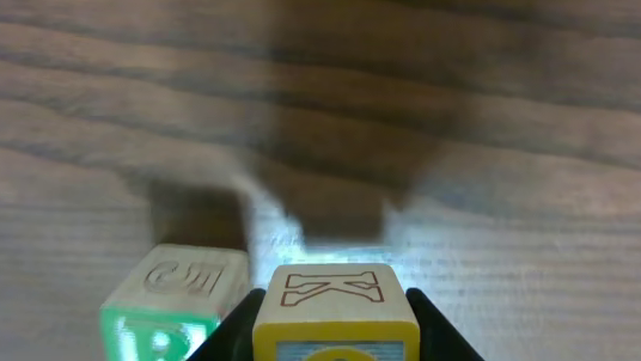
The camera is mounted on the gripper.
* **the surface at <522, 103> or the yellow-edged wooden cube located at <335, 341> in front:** The yellow-edged wooden cube located at <335, 341>.
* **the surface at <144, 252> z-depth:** 124 mm.
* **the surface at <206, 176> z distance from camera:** 113 mm.
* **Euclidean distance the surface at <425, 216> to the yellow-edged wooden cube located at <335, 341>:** 53 mm.
